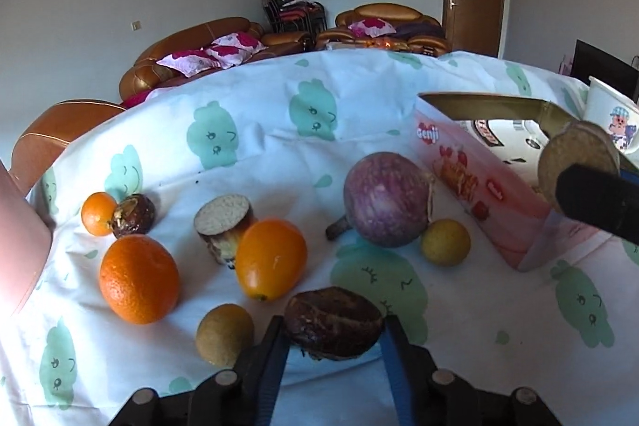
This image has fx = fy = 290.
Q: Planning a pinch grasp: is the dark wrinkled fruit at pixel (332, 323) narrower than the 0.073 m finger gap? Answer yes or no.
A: Yes.
